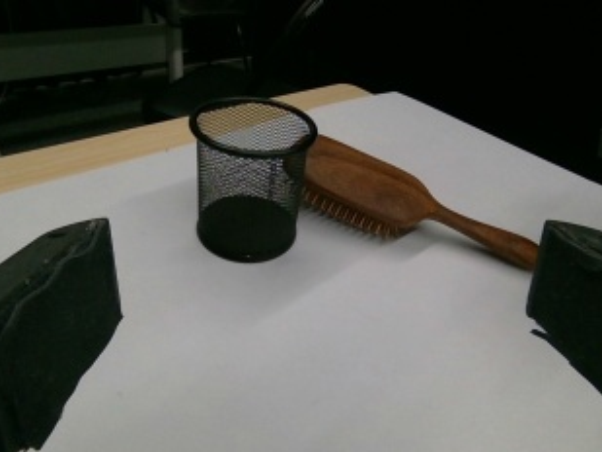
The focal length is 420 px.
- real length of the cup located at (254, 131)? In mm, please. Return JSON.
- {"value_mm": 127}
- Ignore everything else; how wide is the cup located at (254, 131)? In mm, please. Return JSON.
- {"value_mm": 75}
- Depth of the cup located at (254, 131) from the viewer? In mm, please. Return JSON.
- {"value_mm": 342}
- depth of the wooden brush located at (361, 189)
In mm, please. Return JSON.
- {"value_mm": 353}
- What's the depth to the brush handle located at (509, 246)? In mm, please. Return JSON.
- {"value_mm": 354}
